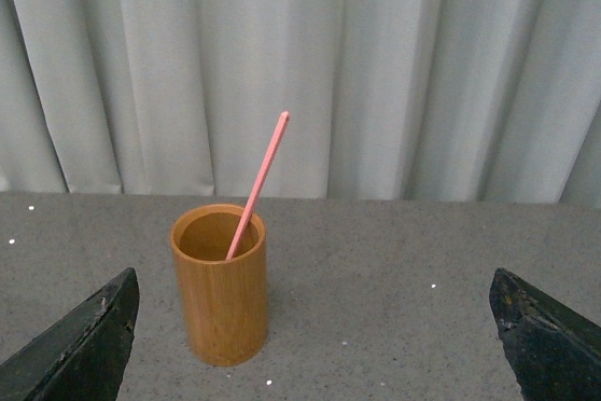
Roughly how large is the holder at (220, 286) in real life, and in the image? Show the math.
Actual span ≈ 14.8 cm
Opposite edges: (217, 204), (221, 364)
Apparent span = √((221 - 217)² + (364 - 204)²) = 160 px
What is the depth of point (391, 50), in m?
0.542
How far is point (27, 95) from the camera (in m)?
0.572
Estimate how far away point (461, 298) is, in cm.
47.1
